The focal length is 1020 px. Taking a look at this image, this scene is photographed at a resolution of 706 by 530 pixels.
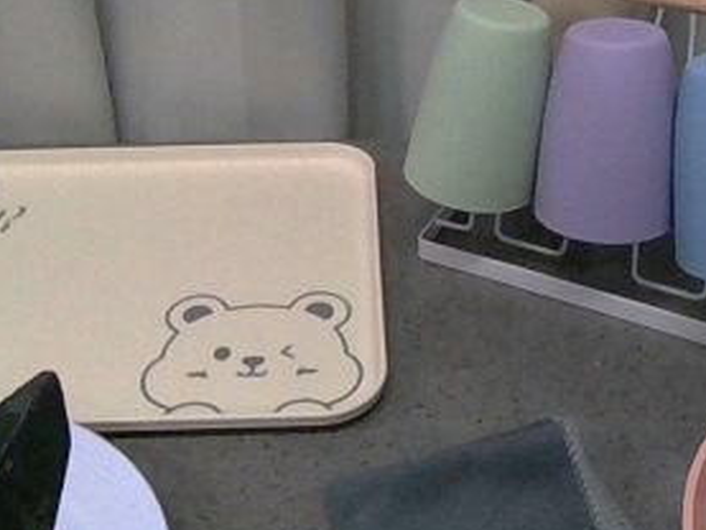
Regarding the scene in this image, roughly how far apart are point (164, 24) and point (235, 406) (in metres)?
0.307

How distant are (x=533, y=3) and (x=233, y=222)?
239mm

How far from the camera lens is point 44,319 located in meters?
0.592

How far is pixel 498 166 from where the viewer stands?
0.566m

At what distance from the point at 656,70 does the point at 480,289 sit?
0.170 meters

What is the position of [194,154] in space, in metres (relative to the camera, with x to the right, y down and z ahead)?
(-0.114, -0.081, 0.733)

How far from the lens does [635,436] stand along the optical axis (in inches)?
20.07

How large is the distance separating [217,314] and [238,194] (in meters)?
0.130

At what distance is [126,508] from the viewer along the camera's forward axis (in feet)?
1.436

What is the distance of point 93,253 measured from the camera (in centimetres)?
64.3

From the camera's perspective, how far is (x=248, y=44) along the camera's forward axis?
0.711 m

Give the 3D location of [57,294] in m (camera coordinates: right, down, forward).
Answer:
(-0.175, 0.016, 0.610)

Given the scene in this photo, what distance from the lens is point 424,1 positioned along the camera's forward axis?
702 mm

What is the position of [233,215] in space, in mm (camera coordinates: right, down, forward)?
(-79, -34, 676)

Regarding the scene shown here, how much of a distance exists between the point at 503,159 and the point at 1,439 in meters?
0.494

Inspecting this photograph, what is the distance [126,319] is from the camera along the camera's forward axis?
59.0 centimetres

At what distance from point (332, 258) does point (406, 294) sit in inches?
2.24

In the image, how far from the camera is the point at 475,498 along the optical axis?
465 millimetres
